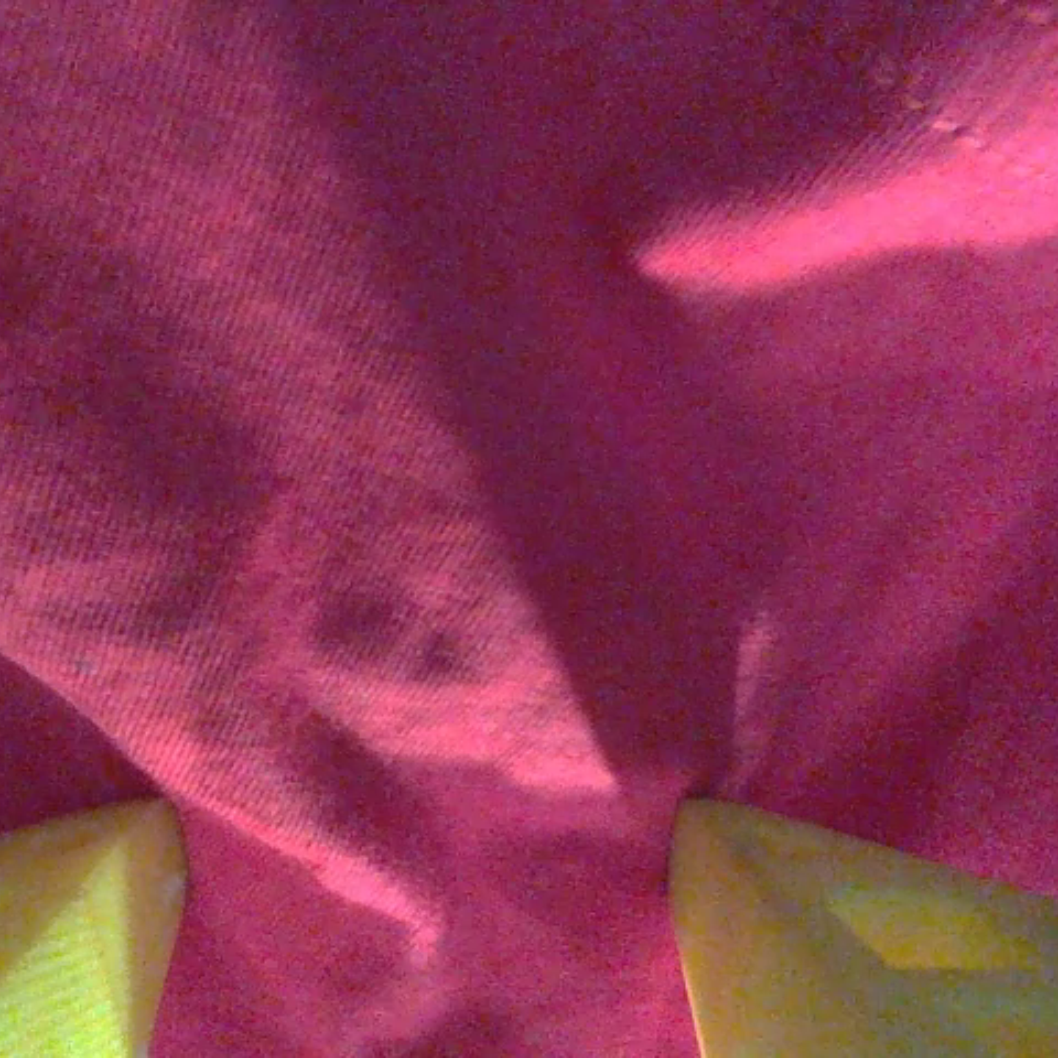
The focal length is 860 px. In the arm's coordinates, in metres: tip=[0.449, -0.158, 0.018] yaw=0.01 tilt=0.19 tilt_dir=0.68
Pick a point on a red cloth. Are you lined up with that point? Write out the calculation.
Red cloth: at (426, 439)
Going straight down, the gripper lands at: (421, 843)
Offset right in the picture: about -0.001 m
Offset up in the picture: about 0.045 m
Picture right, in the arm's axes = (cos(yaw), sin(yaw)) = (cos(0.01), sin(0.01)) = (1.000, 0.010)
Picture up, in the arm's axes = (-sin(yaw), cos(yaw)) = (-0.010, 1.000)
Move = offset right * picture right + offset up * picture up = -0.001 * (1.000, 0.010) + 0.045 * (-0.010, 1.000) = (-0.001, 0.045) m
Target = tip + move = (0.449, -0.158) + (-0.001, 0.045) = (0.448, -0.113) m
Length of the move = sqrt((-0.001)^2 + 0.045^2) = 0.045 m
Lined up (within 0.02 m)? 0.045 >= 0.02, so no
